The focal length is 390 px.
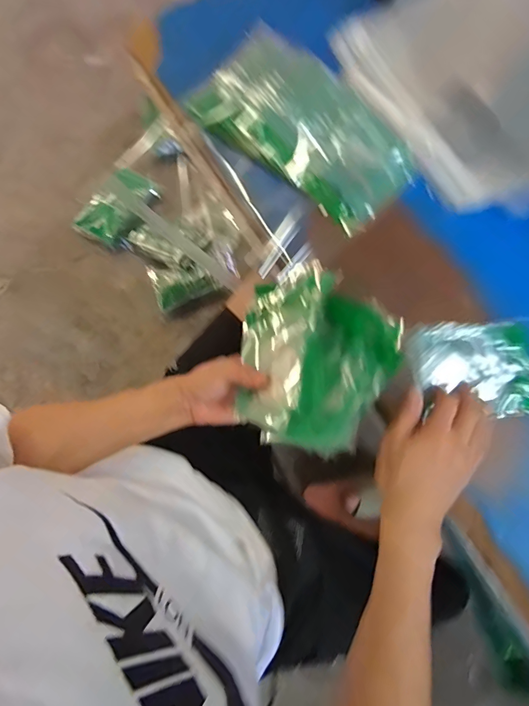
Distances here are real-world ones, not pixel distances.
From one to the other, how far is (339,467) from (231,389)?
711mm

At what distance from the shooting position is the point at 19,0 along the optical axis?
56.17 inches

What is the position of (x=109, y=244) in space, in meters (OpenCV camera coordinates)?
(-0.514, -0.357, 1.279)

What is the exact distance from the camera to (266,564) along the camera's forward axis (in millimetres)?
481

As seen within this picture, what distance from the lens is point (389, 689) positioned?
330mm

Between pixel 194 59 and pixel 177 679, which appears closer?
pixel 177 679

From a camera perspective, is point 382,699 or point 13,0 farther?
point 13,0

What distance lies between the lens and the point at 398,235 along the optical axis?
1.632 feet

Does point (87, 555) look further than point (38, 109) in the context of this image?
No

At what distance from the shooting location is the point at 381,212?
50.1 cm

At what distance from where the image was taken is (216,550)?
43.8 centimetres

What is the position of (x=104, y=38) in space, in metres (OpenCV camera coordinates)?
(-0.598, -1.172, 1.442)

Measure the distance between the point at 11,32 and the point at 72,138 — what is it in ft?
1.48

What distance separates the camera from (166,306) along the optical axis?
1214mm

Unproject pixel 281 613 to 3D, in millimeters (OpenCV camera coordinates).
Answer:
(22, 325, 483)

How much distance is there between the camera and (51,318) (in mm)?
1249

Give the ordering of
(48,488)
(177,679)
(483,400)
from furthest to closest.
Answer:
(483,400) → (48,488) → (177,679)

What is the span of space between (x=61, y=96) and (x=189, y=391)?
1549 mm

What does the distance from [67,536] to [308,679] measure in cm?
46.4

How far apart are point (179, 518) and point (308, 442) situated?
0.613 feet

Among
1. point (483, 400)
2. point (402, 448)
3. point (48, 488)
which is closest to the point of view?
point (48, 488)

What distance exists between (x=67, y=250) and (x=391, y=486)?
1.31 m

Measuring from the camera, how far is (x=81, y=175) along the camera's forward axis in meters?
1.45
